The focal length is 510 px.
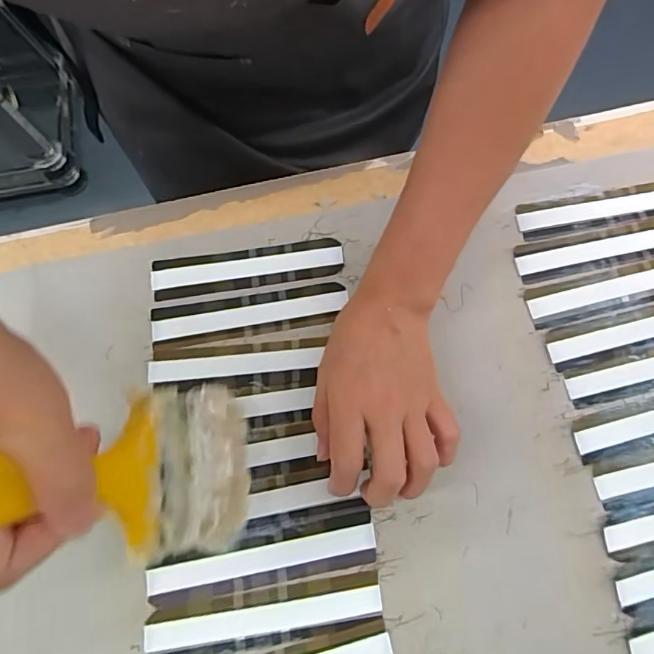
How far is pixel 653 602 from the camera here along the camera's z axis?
30.1cm

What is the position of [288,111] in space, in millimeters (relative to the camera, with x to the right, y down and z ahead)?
(-35, -215, 508)

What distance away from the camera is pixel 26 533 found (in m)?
0.214

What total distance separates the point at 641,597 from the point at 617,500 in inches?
2.24

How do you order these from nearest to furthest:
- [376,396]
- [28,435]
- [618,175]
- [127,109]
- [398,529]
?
[28,435] < [376,396] < [398,529] < [618,175] < [127,109]

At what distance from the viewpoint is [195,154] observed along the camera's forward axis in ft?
1.758

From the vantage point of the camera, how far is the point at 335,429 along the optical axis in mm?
304

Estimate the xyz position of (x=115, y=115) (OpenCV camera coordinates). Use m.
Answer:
(-0.199, -0.205, 0.519)

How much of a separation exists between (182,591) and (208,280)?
0.682ft

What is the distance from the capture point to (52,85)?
4.084 ft

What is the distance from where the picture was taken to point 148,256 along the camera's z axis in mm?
408

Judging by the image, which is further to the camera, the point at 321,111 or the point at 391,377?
the point at 321,111

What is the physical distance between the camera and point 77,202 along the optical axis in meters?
1.286

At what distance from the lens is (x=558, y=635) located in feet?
0.996

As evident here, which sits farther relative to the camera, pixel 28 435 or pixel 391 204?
pixel 391 204

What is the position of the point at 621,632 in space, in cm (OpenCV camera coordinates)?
(18.2, 18.8, 29.9)

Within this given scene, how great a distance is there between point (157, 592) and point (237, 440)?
0.111 meters

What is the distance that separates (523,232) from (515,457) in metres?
0.171

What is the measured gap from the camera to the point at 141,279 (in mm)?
406

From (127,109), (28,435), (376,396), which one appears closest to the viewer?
(28,435)

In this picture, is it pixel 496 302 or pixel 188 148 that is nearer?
pixel 496 302

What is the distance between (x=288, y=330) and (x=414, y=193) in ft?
0.456

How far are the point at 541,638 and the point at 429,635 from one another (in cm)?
6.8
